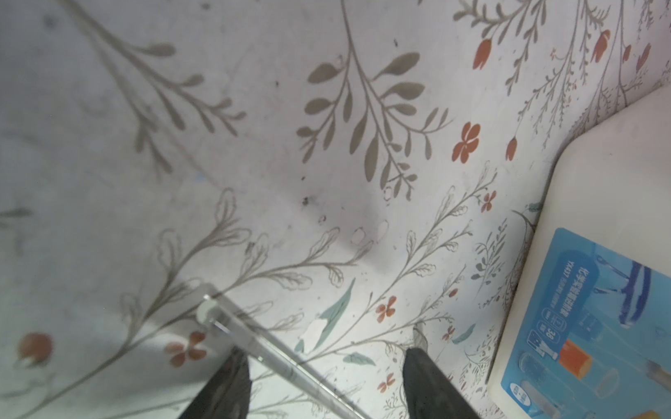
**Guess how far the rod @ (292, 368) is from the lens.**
Depth: 0.113 m.

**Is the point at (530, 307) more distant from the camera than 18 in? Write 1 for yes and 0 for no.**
0

